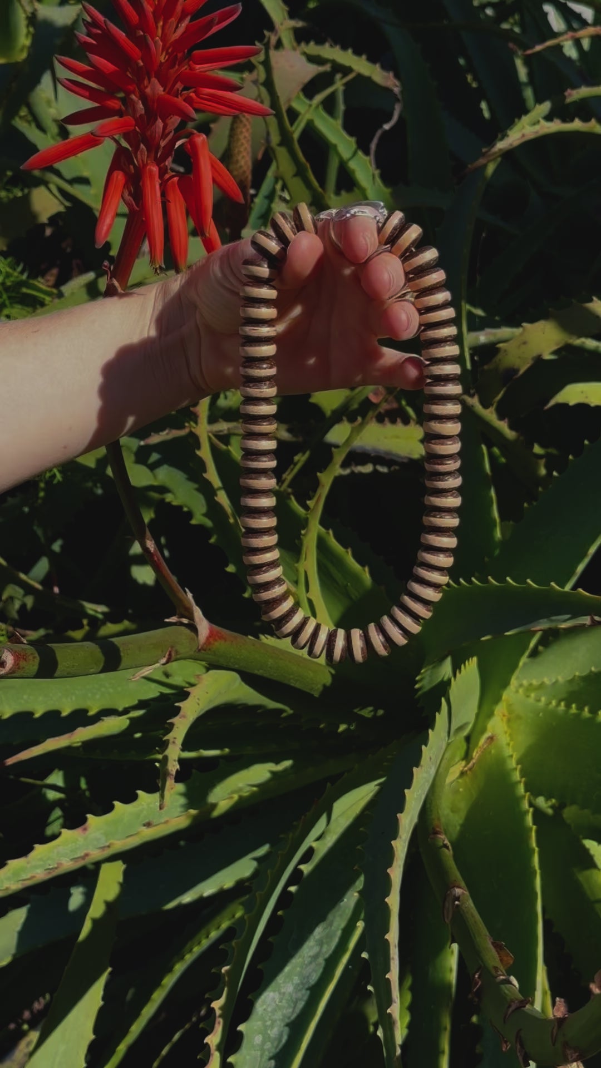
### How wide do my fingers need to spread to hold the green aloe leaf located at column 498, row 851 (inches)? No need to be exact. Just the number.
2

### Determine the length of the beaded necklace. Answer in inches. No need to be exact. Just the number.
9

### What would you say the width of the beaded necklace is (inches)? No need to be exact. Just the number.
4

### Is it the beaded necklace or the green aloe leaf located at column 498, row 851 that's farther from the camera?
green aloe leaf

